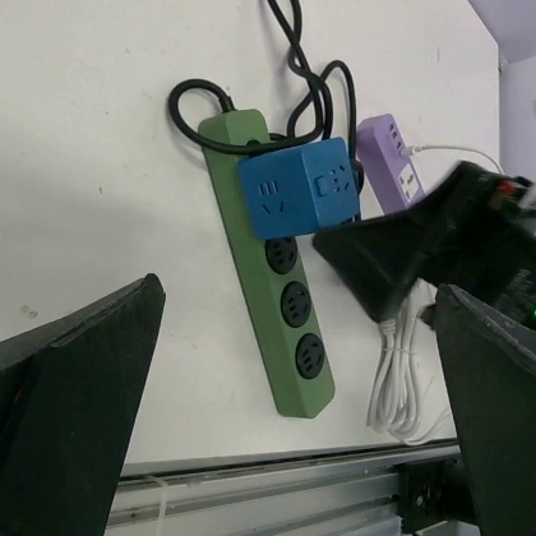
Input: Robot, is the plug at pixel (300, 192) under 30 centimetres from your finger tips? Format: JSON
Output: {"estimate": true}
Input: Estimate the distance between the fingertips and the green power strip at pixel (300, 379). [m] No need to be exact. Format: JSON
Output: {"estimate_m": 0.26}
